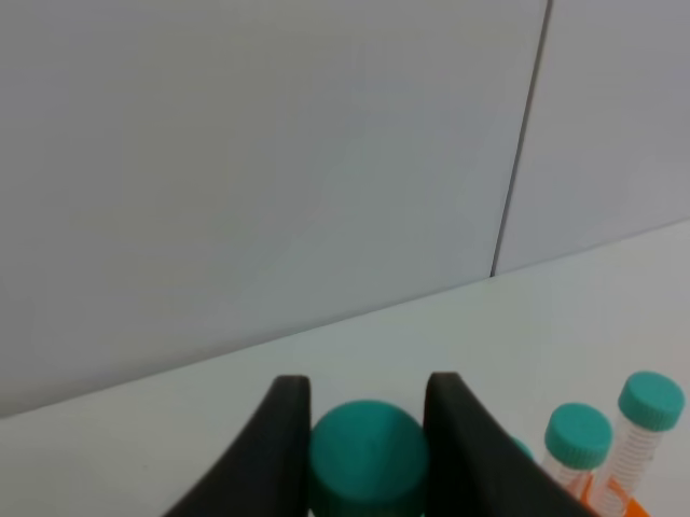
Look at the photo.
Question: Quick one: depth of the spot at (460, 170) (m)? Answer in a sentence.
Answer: From the lens, the spot at (460, 170) is about 0.448 m away.

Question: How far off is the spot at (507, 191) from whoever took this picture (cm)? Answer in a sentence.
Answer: From the lens, the spot at (507, 191) is about 48.3 cm away.

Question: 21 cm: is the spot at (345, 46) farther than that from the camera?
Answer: yes

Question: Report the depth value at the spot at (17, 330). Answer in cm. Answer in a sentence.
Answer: The camera sees the spot at (17, 330) at a depth of 35.5 cm.

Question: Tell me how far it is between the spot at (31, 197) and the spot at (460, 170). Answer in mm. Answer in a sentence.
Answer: The spot at (460, 170) lies at a distance from the spot at (31, 197) of about 265 mm.

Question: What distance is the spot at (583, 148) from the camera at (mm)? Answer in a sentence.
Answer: The range from the camera to the spot at (583, 148) is 499 mm.

